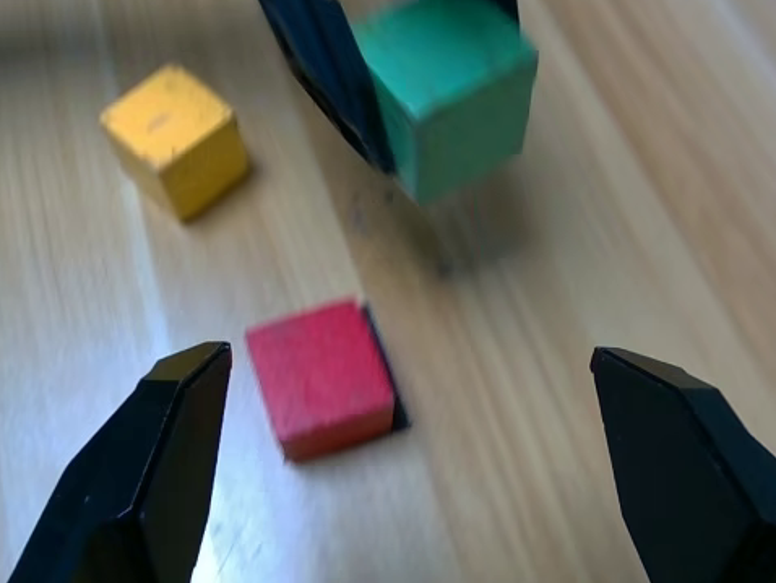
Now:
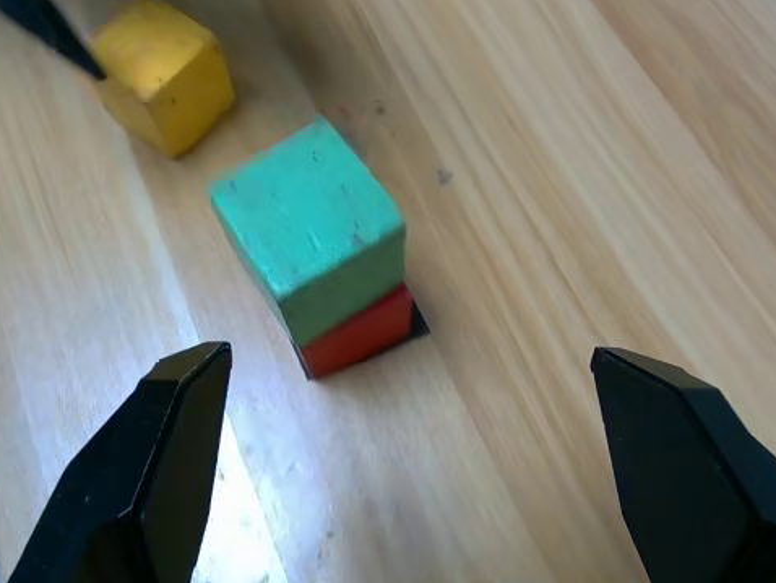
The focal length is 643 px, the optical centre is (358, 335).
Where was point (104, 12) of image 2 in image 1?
[132, 77]
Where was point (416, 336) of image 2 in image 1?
[397, 431]
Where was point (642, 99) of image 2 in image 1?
[644, 214]
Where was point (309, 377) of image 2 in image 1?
[285, 460]
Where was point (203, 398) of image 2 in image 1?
on the gripper
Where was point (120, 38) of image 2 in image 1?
[143, 104]
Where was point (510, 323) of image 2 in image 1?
[492, 426]
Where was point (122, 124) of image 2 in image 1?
[135, 182]
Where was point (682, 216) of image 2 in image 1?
[673, 336]
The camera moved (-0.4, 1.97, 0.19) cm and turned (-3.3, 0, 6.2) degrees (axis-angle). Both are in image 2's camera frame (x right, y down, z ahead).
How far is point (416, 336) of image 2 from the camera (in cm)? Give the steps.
Match in image 1: (397, 431)
Lens distortion: small
Without the rotation = (397, 431) rotated by (3.3, 0, -6.2) degrees = (405, 389)
Shift in y = 389 - 336 = 53 px
Pixels from centre = 389 - 335 = 54 px
Depth = (focal length * move down - pixels from centre * move ahead) / shift = (643 * 1.97 - 54 * 0.19) / 53 = (1266.71 - 10.26) / 53 = 1256.45 / 53 = 23.7 cm
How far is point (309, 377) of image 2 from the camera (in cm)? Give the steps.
Match in image 1: (285, 460)
Lens distortion: small
Without the rotation = (285, 460) rotated by (3.3, 0, -6.2) degrees = (298, 429)
Shift in y = 429 - 377 = 52 px
Pixels from centre = 429 - 335 = 94 px
Depth = (focal length * move down - pixels from centre * move ahead) / shift = (643 * 1.97 - 94 * 0.19) / 52 = (1266.71 - 17.86) / 52 = 1248.85 / 52 = 24.0 cm
